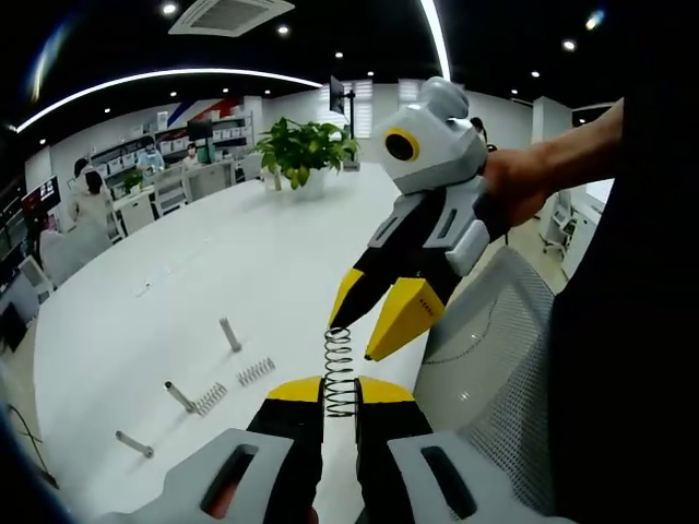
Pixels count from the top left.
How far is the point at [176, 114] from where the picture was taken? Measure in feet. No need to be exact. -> 12
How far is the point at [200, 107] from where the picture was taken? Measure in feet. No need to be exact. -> 13
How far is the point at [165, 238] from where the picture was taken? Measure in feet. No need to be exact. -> 2
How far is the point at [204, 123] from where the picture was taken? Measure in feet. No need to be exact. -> 10
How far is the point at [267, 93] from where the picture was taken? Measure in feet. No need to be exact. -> 17
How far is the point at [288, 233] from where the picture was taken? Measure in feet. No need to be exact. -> 2
